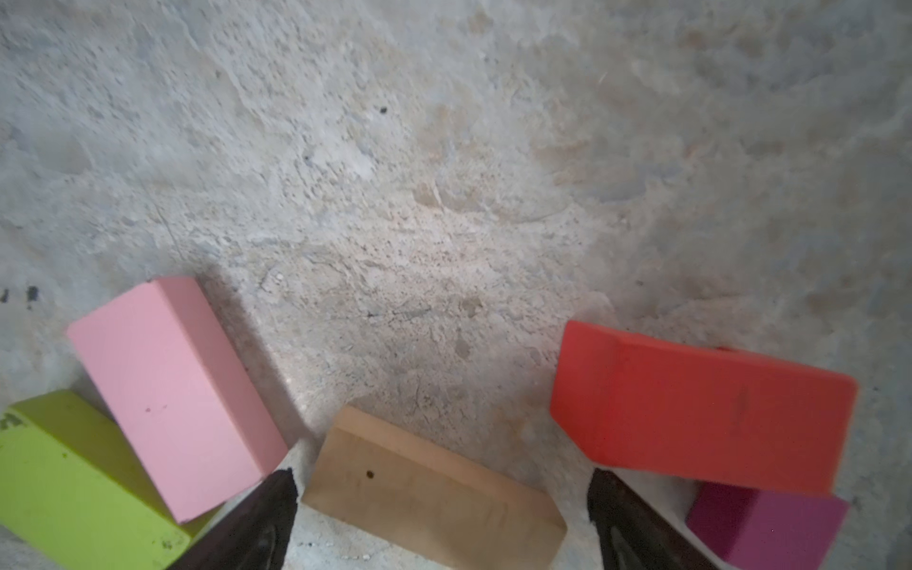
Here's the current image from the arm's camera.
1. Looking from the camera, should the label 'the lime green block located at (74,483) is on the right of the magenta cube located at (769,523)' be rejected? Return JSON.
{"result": "yes"}
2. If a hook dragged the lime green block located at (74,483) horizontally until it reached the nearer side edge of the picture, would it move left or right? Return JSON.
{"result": "left"}
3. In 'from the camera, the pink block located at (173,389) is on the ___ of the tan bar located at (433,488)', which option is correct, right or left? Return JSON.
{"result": "left"}
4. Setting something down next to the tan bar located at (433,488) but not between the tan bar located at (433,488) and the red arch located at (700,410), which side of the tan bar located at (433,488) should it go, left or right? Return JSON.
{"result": "left"}
